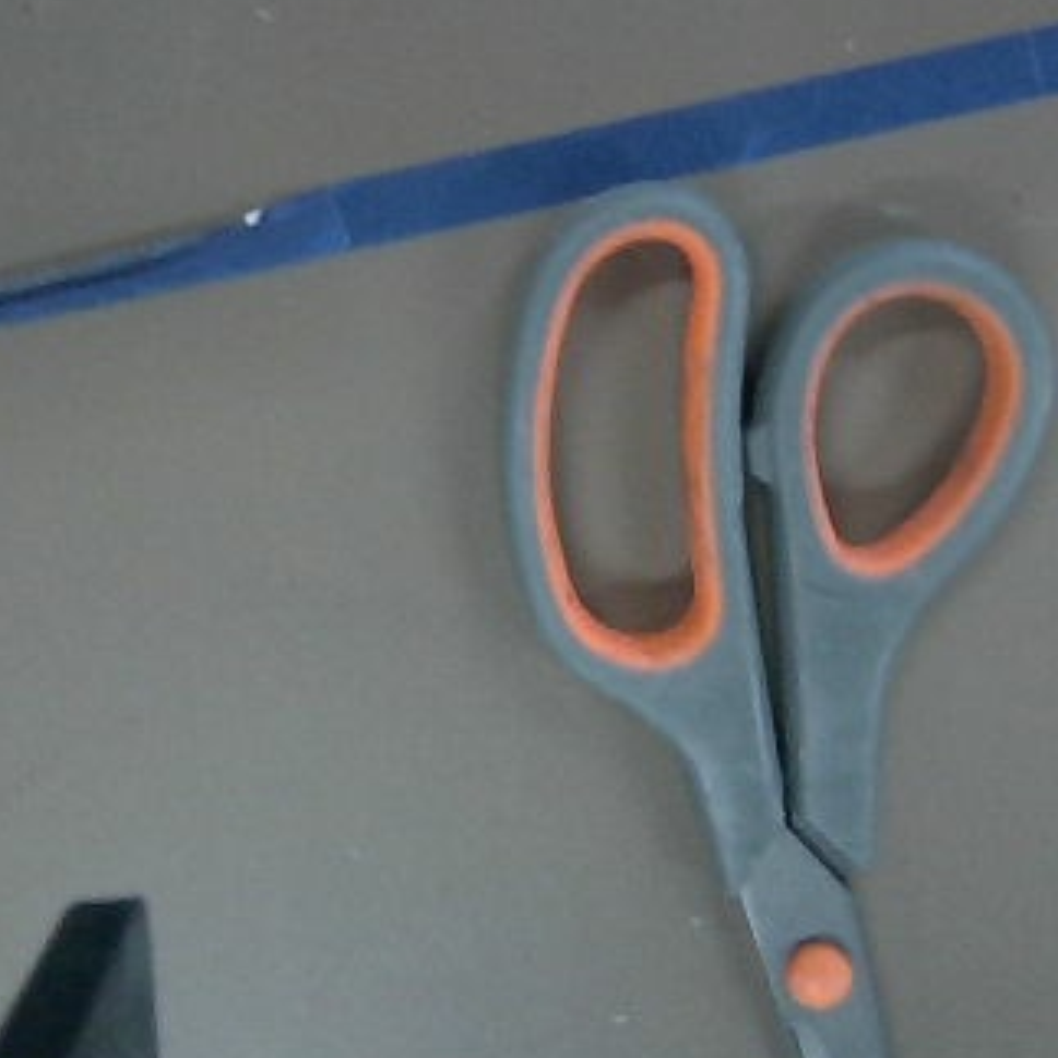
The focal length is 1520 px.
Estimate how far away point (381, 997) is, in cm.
22.8
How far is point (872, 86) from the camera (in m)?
0.215
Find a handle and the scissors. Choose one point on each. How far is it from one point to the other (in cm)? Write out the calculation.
Handle: pixel (686, 676), depth ≈ 21.3 cm
Scissors: pixel (787, 800), depth ≈ 22.2 cm
Difference in the image plane ≈ 2.5 cm
Depth difference = 22.2 - 21.3 = 0.9 cm
Distance = sqrt(difference in the image plane^2 + depth difference^2) = sqrt(2.5^2 + 0.9^2) = 2.7 cm
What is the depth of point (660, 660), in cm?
21.3
